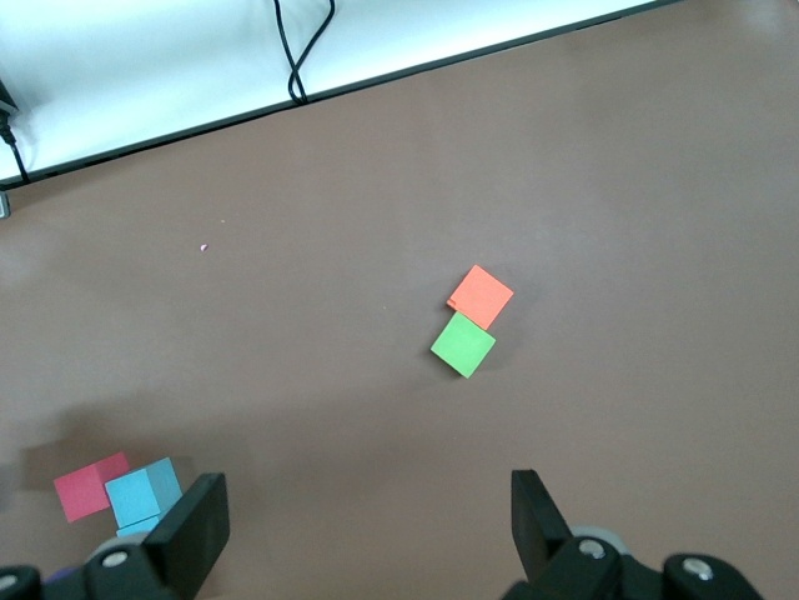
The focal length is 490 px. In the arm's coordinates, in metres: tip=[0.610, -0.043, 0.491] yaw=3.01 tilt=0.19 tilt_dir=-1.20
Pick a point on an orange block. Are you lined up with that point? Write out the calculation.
Orange block: pixel (481, 296)
Going straight down, the gripper lands at: (425, 364)
Error right in the picture ≈ 0.072 m
Error up in the picture ≈ 0.086 m
Picture right, in the arm's axes = (cos(yaw), sin(yaw)) = (cos(3.01), sin(3.01)) = (-0.991, 0.131)
Picture up, in the arm's axes = (-sin(yaw), cos(yaw)) = (-0.131, -0.991)
Move = error right × picture right + error up × picture up = 0.072 × (-0.991, 0.131) + 0.086 × (-0.131, -0.991) = (-0.083, -0.076) m
Goal = tip + move = (0.610, -0.043) + (-0.083, -0.076) = (0.527, -0.119) m
Length of the move = √((-0.083)² + (-0.076)²) = 0.113 m
Lined up (within 0.02 m)? 0.113 ≥ 0.02, so no
